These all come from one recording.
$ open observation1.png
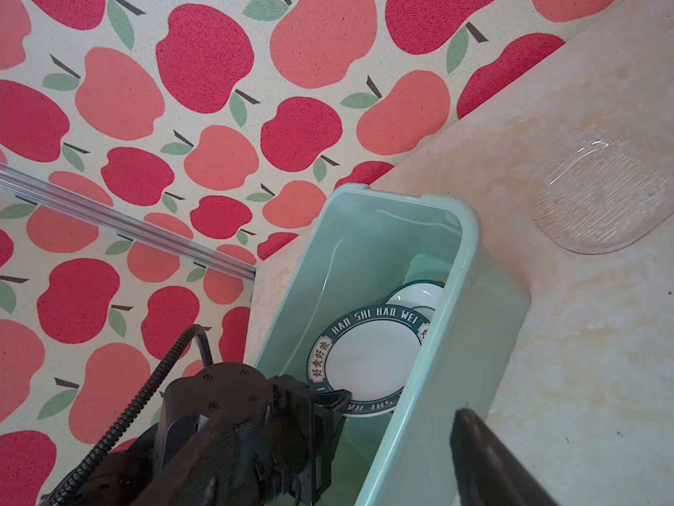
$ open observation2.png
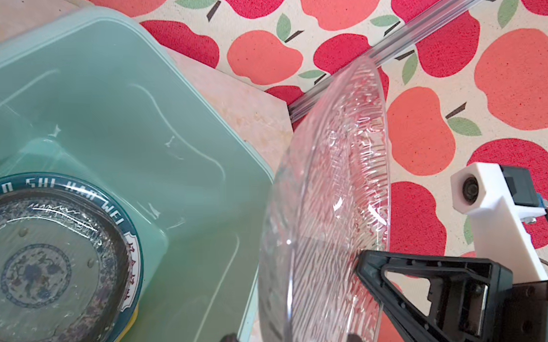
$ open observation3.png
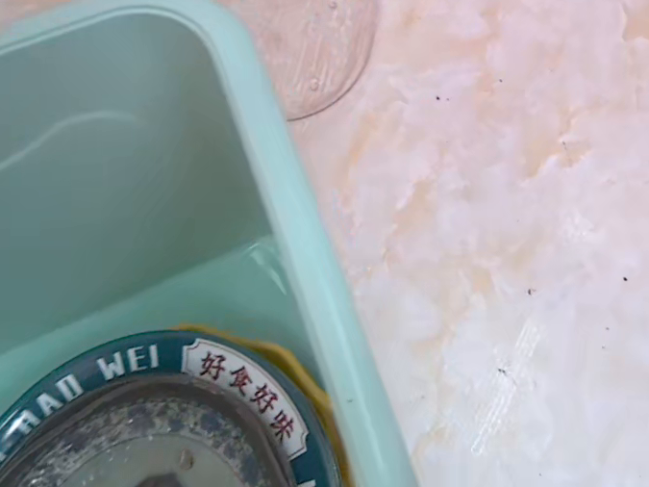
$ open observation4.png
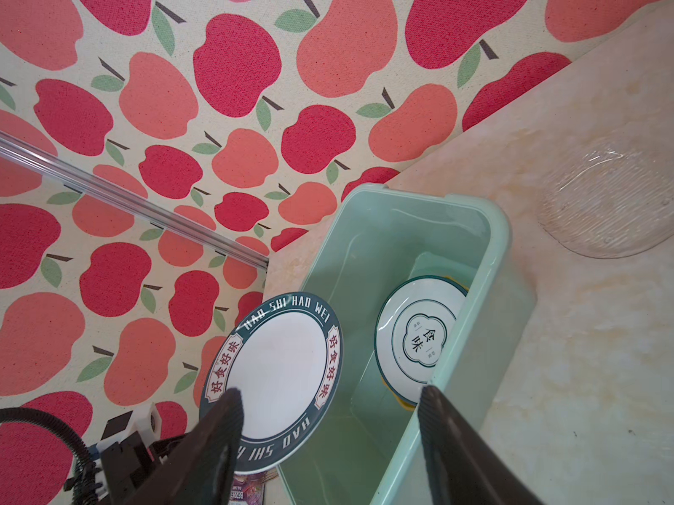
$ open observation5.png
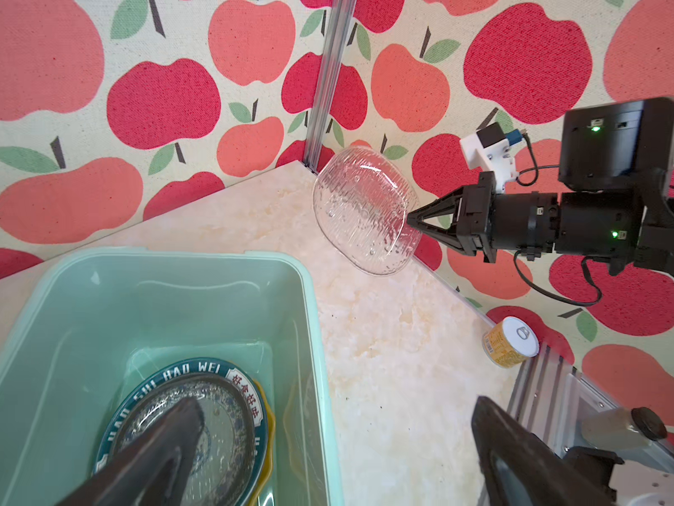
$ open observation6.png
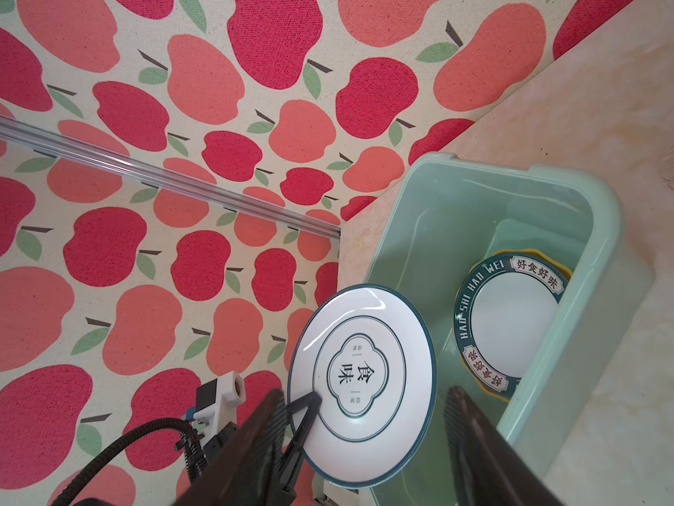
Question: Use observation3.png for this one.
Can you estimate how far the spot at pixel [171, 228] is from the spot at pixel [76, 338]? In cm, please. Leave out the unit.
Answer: 9.4

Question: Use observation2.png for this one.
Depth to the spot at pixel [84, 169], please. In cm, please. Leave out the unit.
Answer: 42.7

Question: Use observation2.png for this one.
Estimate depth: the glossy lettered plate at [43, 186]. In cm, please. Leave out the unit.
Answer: 35.0

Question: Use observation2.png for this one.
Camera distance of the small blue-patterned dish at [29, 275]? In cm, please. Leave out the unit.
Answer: 32.1

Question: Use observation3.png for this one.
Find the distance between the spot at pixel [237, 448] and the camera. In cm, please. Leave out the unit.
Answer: 34.7

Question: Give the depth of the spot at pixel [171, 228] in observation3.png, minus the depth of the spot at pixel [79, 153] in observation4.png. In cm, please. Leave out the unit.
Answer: -28.9

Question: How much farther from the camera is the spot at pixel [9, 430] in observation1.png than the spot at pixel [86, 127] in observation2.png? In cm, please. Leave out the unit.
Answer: 22.4

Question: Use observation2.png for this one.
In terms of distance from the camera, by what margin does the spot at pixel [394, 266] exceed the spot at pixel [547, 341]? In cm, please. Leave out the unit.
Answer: 4.3

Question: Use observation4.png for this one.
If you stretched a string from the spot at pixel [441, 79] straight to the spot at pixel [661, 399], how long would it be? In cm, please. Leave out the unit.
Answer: 49.8

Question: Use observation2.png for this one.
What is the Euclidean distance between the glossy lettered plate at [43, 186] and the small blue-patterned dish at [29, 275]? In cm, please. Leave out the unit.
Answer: 8.1

